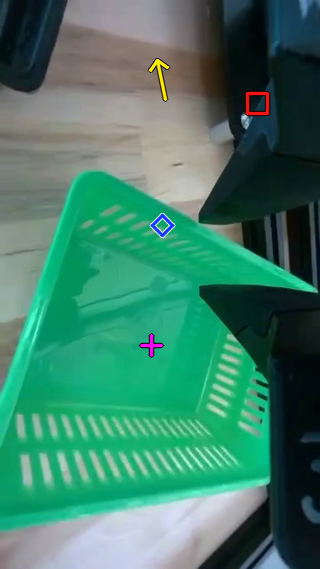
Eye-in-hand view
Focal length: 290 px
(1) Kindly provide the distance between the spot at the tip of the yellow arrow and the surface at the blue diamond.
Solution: 12 centimeters
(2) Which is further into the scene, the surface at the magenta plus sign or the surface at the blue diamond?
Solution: the surface at the magenta plus sign
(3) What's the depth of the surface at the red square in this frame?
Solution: 17 centimeters
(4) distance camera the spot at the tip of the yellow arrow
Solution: 17 centimeters
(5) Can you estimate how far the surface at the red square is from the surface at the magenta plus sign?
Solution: 16 centimeters
